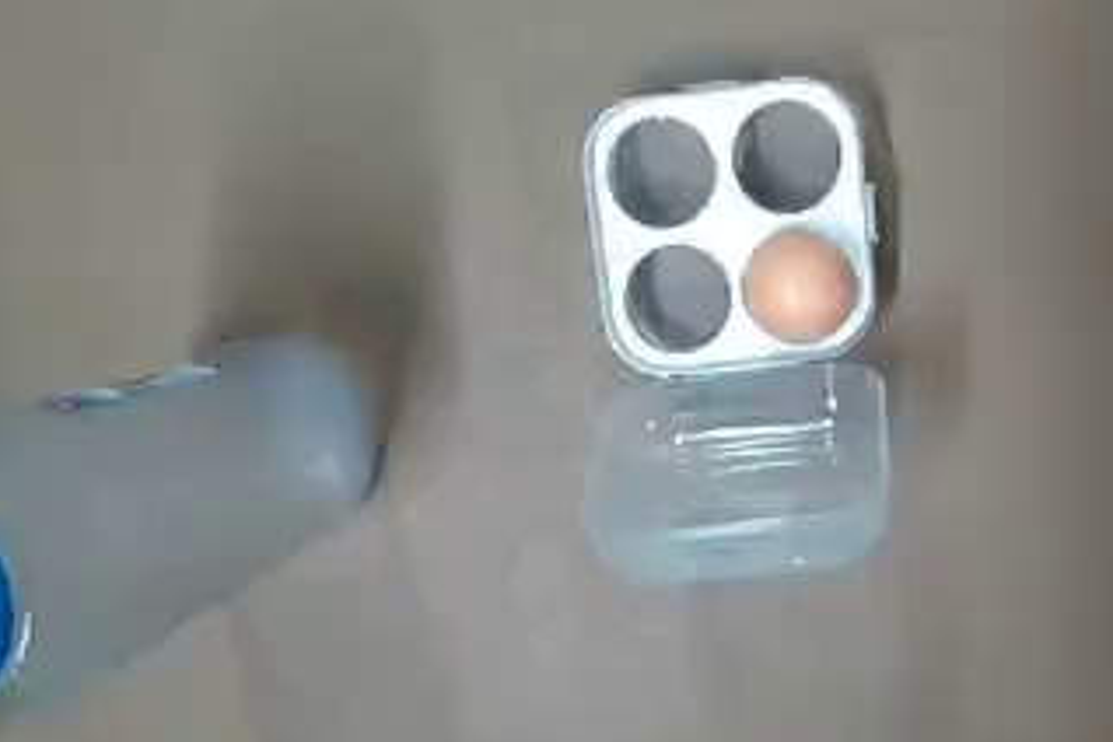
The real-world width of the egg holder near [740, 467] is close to 10.0 centimetres.
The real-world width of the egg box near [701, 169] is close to 10.5 centimetres.
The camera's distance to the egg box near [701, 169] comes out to 51.5 centimetres.
